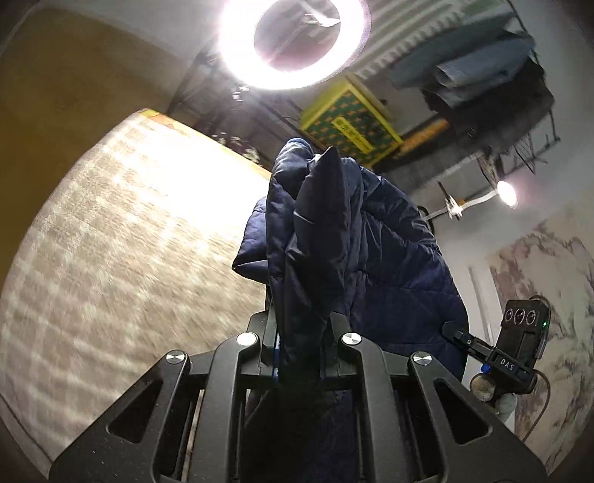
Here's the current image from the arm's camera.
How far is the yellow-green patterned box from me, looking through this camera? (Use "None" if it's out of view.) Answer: 79.5 centimetres
